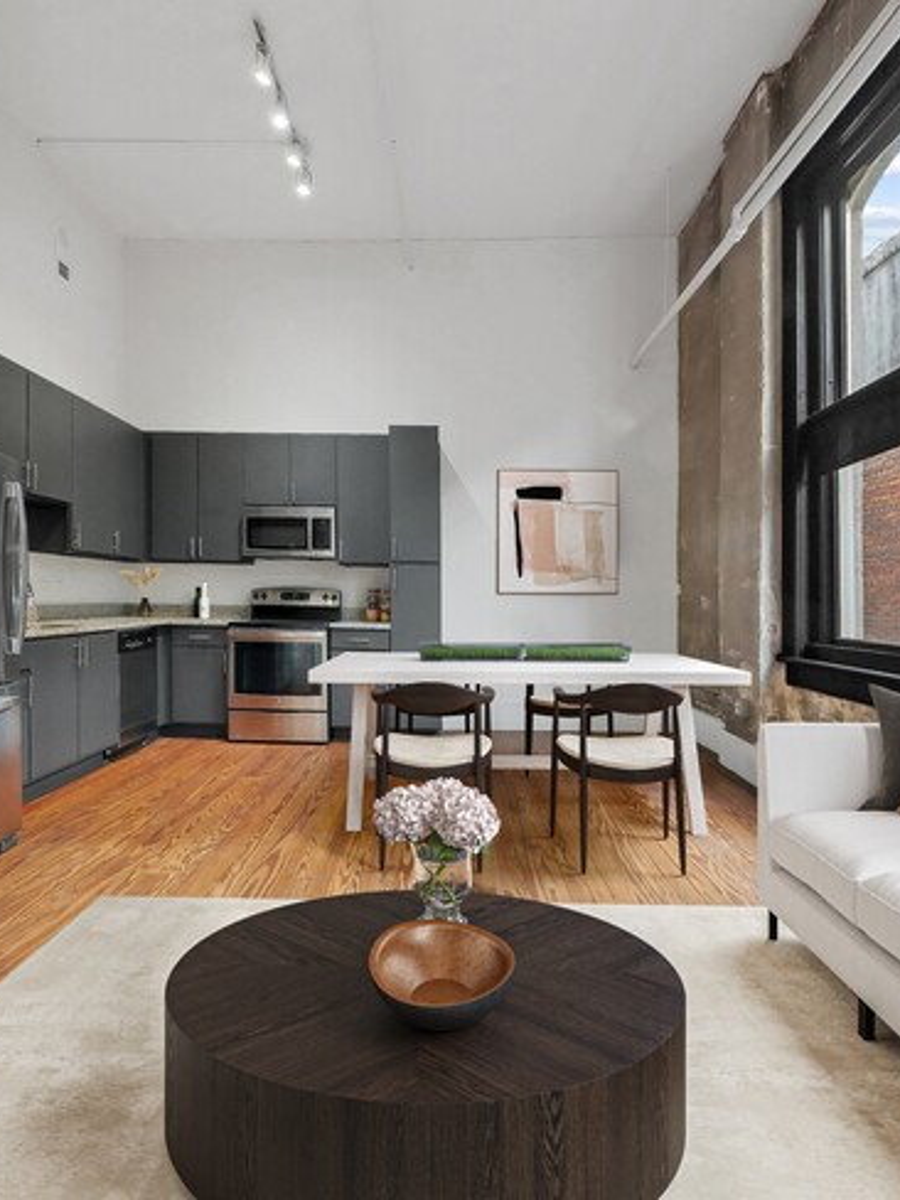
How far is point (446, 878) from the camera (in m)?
1.560
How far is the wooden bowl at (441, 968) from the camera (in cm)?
145.2
